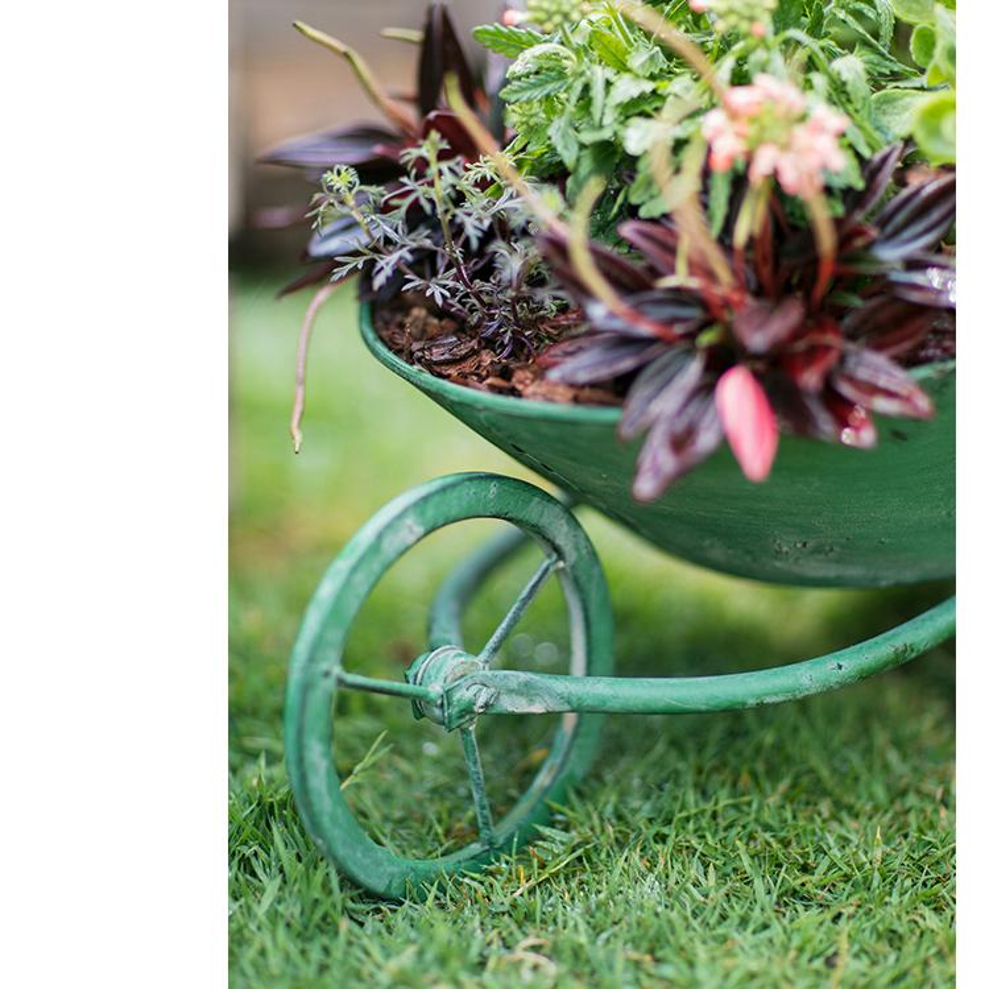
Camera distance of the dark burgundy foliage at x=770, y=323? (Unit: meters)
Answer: About 0.653m.
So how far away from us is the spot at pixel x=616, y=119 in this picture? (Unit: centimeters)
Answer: 71.6cm or so.
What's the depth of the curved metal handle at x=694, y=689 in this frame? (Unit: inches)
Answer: Maybe 29.8in.
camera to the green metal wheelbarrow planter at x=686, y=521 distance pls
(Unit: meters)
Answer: Estimated at 0.785m.
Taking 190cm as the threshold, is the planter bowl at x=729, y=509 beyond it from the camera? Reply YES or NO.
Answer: NO
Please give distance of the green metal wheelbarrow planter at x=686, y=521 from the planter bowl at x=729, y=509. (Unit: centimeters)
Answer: It comes to 3.3cm.
